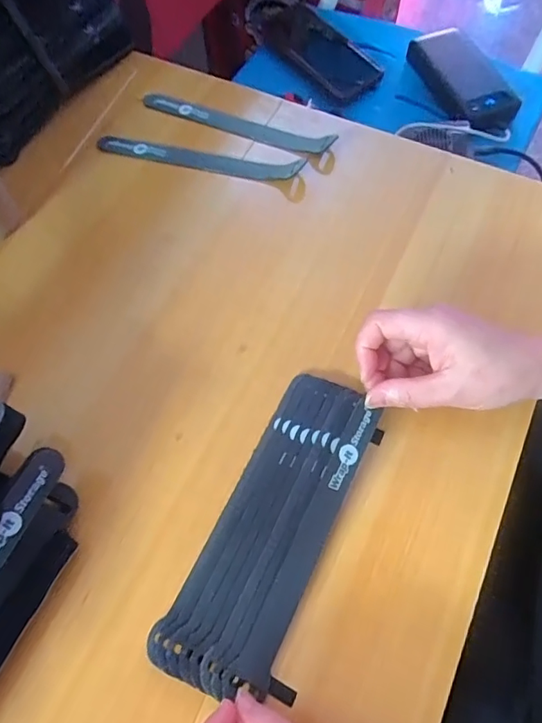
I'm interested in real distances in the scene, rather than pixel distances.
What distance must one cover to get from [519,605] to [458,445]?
0.134 meters

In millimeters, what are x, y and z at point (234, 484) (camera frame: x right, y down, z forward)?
(-24, 82, 316)

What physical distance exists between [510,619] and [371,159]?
0.397 m

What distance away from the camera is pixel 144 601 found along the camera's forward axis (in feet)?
0.955

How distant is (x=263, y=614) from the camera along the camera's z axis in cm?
28.3

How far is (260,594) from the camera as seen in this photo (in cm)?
28.7

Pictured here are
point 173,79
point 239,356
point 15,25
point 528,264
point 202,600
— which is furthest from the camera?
point 173,79

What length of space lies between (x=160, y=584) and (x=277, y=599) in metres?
0.073

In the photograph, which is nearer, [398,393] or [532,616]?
[398,393]

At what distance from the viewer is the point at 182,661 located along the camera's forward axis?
0.879ft

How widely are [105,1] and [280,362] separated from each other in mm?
484

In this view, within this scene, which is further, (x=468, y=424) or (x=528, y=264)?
(x=528, y=264)

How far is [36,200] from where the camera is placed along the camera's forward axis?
1.550ft

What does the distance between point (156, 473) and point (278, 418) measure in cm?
9.3

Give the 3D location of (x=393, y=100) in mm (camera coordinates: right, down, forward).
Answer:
(167, -354, 639)

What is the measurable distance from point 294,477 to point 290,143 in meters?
0.330

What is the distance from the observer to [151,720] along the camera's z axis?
259 mm

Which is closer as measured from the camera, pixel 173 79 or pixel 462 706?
pixel 462 706

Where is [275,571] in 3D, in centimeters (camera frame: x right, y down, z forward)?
(0.3, 13.1, 29.4)

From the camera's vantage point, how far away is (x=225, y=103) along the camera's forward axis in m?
0.510

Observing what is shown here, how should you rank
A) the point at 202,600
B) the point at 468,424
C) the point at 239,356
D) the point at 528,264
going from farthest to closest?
the point at 528,264 → the point at 239,356 → the point at 468,424 → the point at 202,600

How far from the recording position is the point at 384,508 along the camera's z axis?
1.019 feet

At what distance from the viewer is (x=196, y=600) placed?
0.285m
